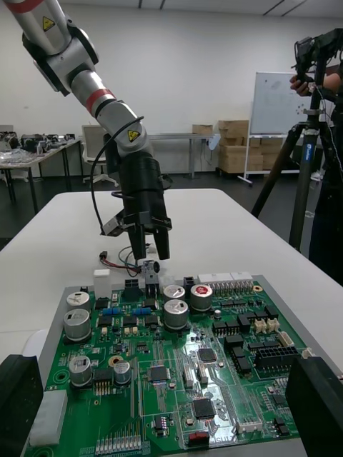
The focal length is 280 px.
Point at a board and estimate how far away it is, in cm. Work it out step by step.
Position in the image: (274, 105)
Edges: (279, 133), (281, 73)
Apparent size = sqrt((281 - 279)^2 + (133 - 73)^2) = 60 px
Actual size ≈ 90.2 cm
Distance = focal length * actual size / apparent size = 280 * 90.2 / 60 = 420.9 cm
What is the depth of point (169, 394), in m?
0.16
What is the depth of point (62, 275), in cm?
56.2
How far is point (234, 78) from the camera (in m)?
5.03
